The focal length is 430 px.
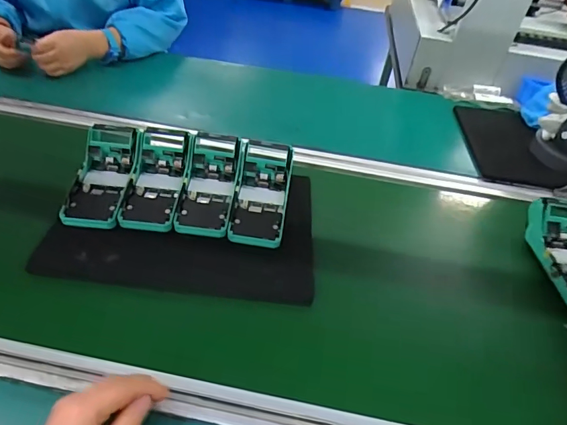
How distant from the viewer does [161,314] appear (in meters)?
0.589

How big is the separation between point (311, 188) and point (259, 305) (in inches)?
8.05

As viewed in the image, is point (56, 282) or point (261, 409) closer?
point (261, 409)

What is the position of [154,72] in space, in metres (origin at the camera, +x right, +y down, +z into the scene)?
(-0.301, -0.327, 0.986)

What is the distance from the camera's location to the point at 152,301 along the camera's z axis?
0.586 m

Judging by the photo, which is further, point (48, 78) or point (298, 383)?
point (48, 78)

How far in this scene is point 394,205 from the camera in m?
0.748

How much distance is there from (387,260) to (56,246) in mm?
508

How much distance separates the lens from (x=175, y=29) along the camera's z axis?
3.276 feet

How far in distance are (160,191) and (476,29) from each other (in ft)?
2.497

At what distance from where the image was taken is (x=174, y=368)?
0.604 metres

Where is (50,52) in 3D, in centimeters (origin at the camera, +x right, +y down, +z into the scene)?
(-45.7, -31.5, 81.7)

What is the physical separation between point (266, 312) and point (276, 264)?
76 mm

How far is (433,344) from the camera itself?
28.60 inches

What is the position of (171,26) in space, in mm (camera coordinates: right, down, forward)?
(-262, -435, 986)

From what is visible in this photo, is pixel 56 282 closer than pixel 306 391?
Yes

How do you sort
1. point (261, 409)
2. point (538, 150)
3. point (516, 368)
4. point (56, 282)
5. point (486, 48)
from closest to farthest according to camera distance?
point (261, 409), point (56, 282), point (516, 368), point (538, 150), point (486, 48)

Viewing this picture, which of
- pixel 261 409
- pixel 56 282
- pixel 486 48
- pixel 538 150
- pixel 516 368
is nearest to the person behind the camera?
pixel 261 409

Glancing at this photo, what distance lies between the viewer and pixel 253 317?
68.4cm

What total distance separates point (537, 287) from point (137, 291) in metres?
0.577

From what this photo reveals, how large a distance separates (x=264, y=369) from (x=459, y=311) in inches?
12.82

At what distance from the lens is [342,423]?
447 millimetres

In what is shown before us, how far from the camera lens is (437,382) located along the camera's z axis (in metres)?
0.711
